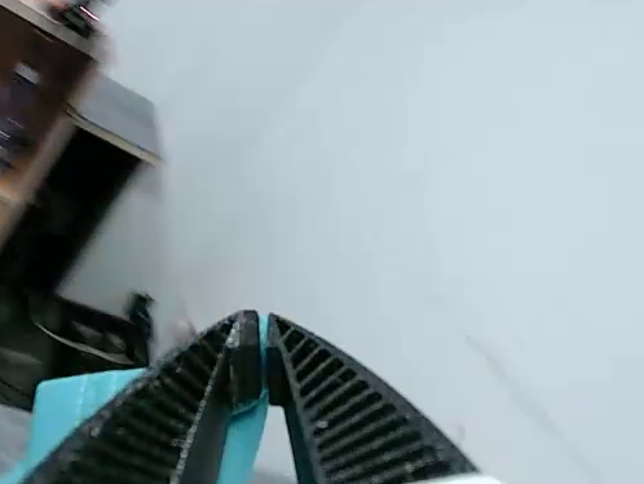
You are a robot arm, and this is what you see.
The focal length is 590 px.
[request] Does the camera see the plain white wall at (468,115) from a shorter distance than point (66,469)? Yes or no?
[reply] No
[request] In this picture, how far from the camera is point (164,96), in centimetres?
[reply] Roughly 171.6 centimetres.
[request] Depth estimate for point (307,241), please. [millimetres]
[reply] 1177 millimetres or so.
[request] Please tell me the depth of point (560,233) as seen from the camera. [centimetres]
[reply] Point (560,233) sits about 73.7 centimetres away.
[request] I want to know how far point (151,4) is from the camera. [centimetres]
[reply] It's roughly 163.0 centimetres from the lens.
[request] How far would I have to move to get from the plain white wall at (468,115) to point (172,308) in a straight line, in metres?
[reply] Just about 0.957 metres.
